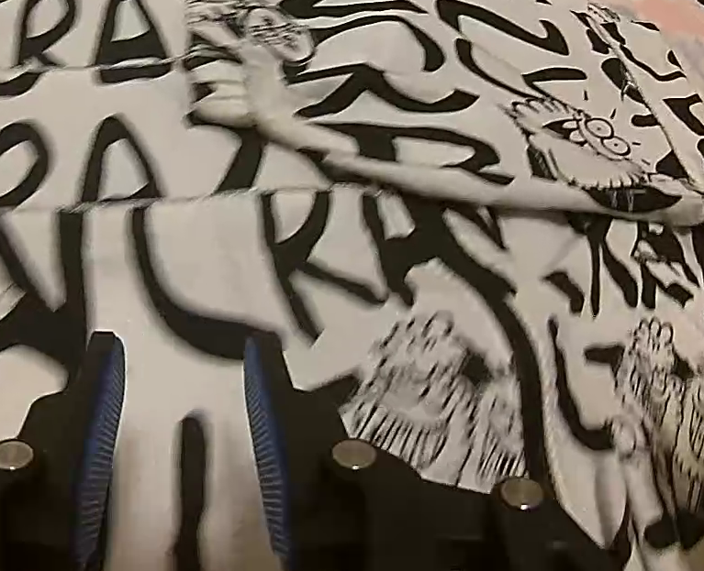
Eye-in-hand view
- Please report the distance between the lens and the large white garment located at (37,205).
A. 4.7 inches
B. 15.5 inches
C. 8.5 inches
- C
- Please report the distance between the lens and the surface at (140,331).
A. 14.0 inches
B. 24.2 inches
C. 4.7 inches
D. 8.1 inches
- D
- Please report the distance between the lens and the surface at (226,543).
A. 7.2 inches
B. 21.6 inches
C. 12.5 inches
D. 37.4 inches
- A
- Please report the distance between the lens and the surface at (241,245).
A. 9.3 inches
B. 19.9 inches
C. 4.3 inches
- A
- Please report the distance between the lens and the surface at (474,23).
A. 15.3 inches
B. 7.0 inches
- A
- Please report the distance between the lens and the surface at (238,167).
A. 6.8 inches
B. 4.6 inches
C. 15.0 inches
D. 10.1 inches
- D
